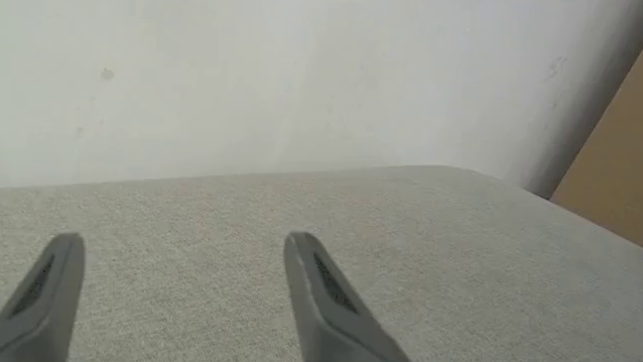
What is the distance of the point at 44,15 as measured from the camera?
318 millimetres

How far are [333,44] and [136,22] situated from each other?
0.23 metres

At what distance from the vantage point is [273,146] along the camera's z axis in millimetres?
549

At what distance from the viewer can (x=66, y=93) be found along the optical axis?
1.158 feet

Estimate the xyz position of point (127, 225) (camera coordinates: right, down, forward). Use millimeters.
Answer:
(-101, 24, 247)

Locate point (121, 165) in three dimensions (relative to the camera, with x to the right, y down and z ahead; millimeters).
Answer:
(-177, -13, 419)

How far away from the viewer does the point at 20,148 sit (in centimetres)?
34.5

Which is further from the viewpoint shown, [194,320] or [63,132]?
[63,132]

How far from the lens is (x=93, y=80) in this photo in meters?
0.36

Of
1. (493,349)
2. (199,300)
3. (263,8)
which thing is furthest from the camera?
(263,8)

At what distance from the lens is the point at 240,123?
1.639ft

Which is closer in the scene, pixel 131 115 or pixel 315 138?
pixel 131 115

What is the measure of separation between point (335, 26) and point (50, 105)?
30.3cm

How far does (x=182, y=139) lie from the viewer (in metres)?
0.46

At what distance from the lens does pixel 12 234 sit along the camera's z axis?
0.21 metres

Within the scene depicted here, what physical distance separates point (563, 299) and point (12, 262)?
0.28 m

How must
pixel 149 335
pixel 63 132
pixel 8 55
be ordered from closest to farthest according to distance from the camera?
pixel 149 335, pixel 8 55, pixel 63 132

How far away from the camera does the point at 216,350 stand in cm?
18.3

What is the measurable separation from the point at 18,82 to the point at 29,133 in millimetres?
42

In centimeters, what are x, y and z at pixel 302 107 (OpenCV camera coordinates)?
(-2.1, -8.0, 55.1)

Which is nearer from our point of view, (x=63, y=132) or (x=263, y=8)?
(x=63, y=132)

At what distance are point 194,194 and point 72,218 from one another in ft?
0.27

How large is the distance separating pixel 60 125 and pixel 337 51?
12.00 inches
